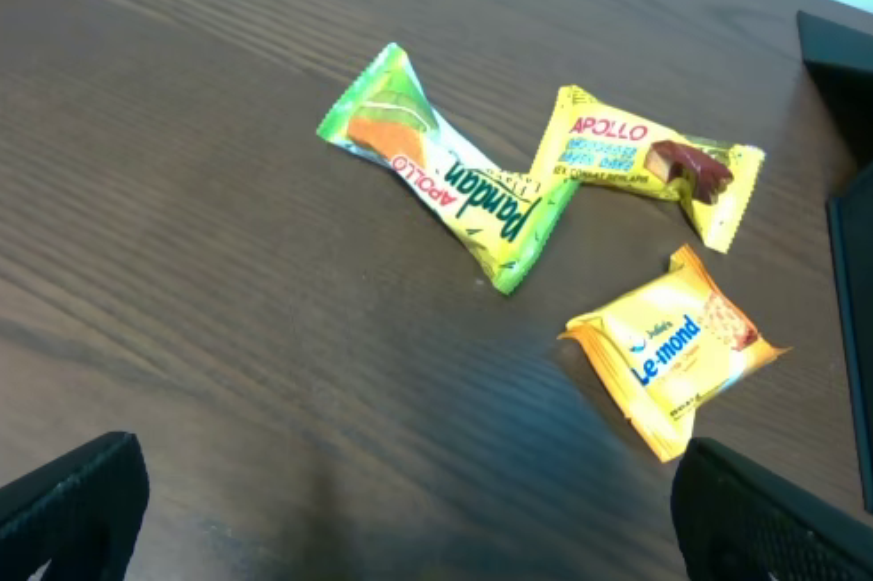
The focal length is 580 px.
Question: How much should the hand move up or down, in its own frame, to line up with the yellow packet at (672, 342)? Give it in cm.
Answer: Go 5.1 centimeters down.

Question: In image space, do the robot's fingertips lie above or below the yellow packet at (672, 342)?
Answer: The robot's fingertips appear below the yellow packet at (672, 342) in the picture.

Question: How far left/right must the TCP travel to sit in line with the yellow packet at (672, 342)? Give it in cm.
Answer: 10.1 centimeters to the right.

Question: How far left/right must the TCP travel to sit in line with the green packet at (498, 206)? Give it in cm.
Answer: 3.8 centimeters to the right.

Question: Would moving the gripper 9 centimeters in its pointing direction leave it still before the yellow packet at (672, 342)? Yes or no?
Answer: Yes.

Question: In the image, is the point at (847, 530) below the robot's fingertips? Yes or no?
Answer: Yes.

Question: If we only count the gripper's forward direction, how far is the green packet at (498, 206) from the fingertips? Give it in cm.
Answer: Something like 15.5 centimeters.

